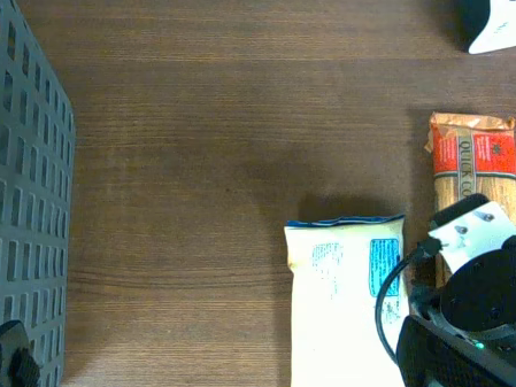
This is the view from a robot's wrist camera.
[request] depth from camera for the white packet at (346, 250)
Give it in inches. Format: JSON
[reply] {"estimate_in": 15.1}
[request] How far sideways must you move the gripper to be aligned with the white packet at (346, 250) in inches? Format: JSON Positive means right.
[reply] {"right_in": 5.2}
